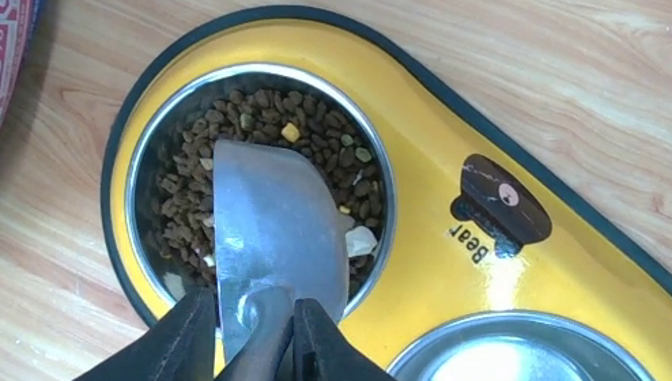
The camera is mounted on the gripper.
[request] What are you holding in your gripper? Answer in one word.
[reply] Scoop
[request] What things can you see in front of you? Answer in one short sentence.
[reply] I can see a yellow double-bowl pet feeder, brown kibble, a metal scoop, a wooden surface and part of a patterned item in the corner.
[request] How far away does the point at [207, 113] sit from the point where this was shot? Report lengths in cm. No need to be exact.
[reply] 31
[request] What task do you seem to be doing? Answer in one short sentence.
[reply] I seem to be scooping or pouring pet food at a feeder bowl.
